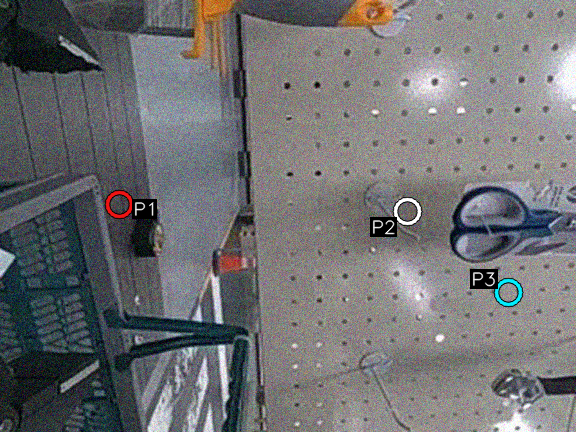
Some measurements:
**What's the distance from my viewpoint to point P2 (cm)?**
About 41.8 cm from the camera.

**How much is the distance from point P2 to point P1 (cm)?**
Estimated: 53.7 cm.

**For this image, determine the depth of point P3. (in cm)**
Its depth is about 44.9 cm.

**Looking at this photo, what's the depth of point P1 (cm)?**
72.5 cm from the camera.

